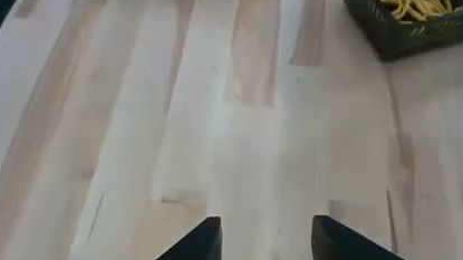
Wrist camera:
Input: what's the side-to-side gap from the fingers to the black basket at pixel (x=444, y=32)
Use m. Format: JSON Use signs: + is right.
Output: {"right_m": 0.160}
Input: how far ahead of the gripper tips is the black basket along its axis
Use m. Format: JSON
Output: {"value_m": 0.230}
Input: Up-down offset from the TCP line to the black basket, per the wrist camera (m)? Format: JSON Positive means down.
Output: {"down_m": -0.062}
